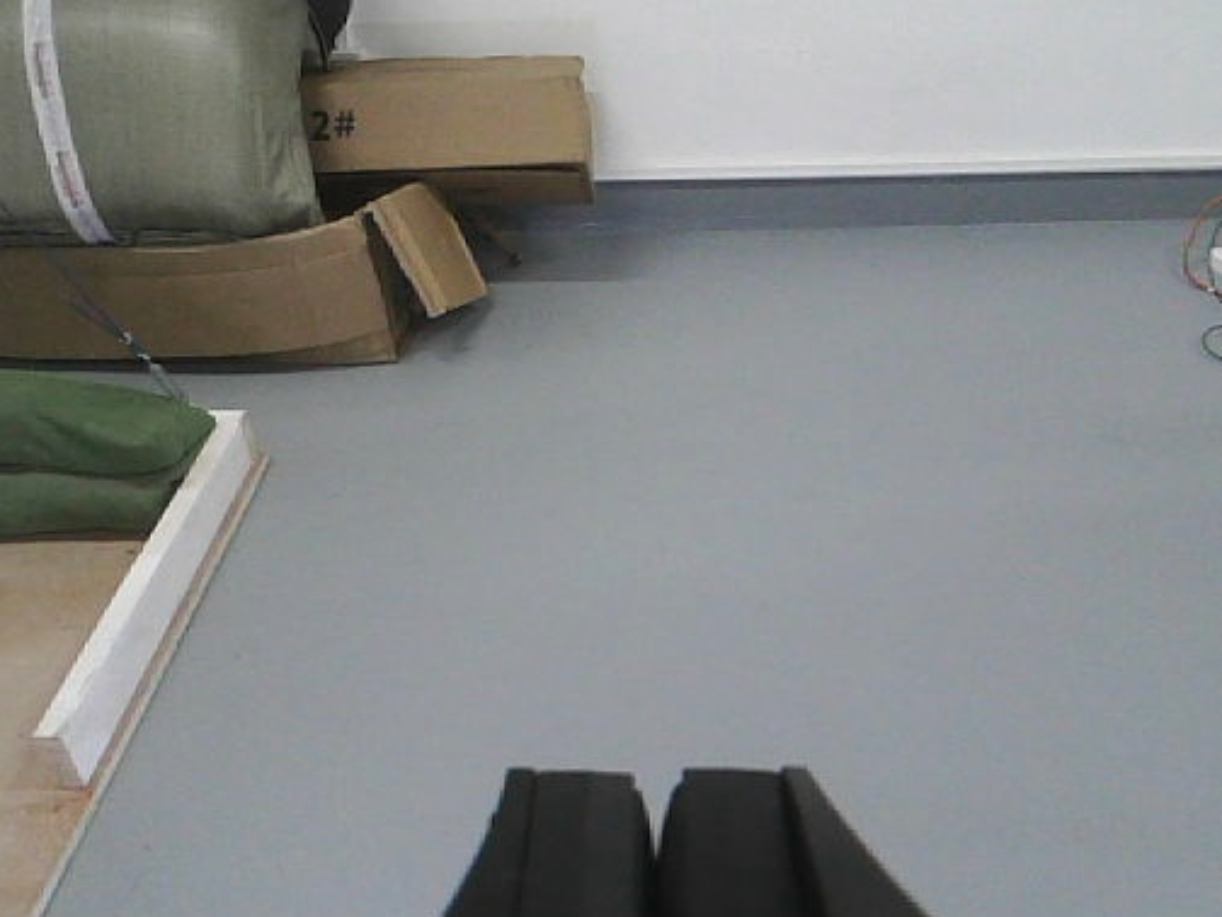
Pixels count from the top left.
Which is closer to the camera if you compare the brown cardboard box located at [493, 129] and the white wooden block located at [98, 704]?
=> the white wooden block
